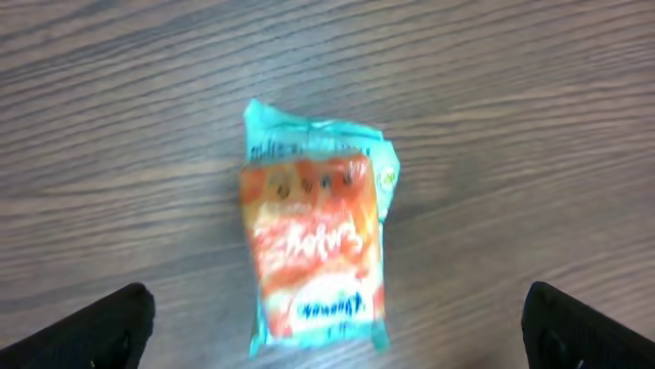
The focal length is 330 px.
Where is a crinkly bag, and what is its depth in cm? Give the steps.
Position in the image: (312, 183)
Edge pixels: (244, 227), (381, 236)
Apparent size = sqrt((381 - 244)**2 + (236 - 227)**2) = 137 px
Actual size ~ 5.6 cm
Depth = focal length * actual size / apparent size = 330 * 5.6 / 137 = 13.5 cm
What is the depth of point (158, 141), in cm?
24.4
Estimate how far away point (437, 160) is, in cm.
28.1
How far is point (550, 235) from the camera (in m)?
0.31
